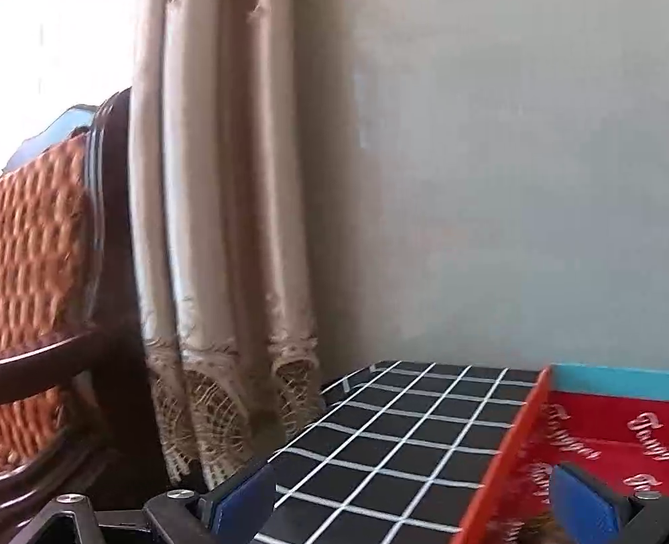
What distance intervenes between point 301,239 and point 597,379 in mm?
361

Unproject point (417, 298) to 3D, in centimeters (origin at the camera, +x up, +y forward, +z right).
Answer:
(-3.0, 56.9, 9.4)

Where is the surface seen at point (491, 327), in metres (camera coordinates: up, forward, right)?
(-0.059, 0.528, 0.172)

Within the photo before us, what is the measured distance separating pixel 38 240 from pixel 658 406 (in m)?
0.795

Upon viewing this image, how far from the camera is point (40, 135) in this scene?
2.664ft

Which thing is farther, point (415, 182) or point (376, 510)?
point (415, 182)

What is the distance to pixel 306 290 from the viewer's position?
1.889ft

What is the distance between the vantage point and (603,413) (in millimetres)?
300

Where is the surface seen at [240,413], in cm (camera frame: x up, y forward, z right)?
(-15.5, 54.1, -10.9)

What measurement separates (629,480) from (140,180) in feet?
1.758

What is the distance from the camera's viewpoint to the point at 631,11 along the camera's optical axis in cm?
41.0

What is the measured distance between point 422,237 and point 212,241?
0.231m

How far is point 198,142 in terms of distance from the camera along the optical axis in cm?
51.4

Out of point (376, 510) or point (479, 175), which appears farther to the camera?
point (479, 175)

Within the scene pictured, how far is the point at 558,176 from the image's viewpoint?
0.475m

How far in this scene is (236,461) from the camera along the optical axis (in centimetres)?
53.3

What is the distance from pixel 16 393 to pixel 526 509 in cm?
48.9

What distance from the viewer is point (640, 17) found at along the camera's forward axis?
407mm

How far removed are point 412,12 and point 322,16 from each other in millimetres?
123

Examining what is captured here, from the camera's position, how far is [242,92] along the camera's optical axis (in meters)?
0.551

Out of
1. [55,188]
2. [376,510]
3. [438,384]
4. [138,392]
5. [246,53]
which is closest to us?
[376,510]

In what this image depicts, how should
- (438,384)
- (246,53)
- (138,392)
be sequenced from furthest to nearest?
(138,392) → (246,53) → (438,384)
